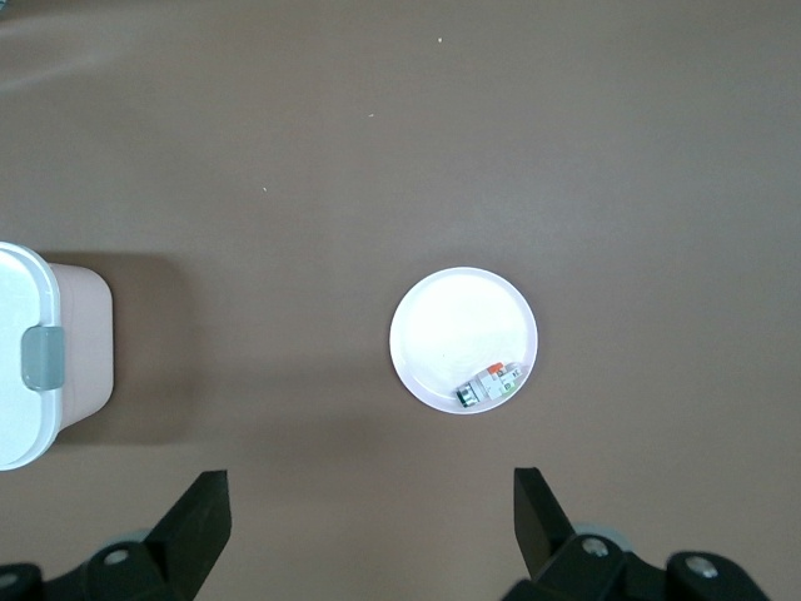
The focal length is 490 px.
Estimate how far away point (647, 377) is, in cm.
61.5
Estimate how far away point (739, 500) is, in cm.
61.5
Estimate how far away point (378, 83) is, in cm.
61.7
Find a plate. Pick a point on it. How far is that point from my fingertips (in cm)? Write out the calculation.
Where the fingertips would meet: pixel (371, 478), depth ≈ 16.4 cm
Plate: pixel (463, 322), depth ≈ 61.9 cm
Ahead = object depth − fingertip depth = 61.9 − 16.4 = 45.5 cm
Right of the fingertips ≈ 8.8 cm
Down from the fingertips ≈ -3.4 cm
Total distance = √(ahead² + right² + down²) = √(45.5² + 8.8² + (-3.4)²) = 46.5 cm
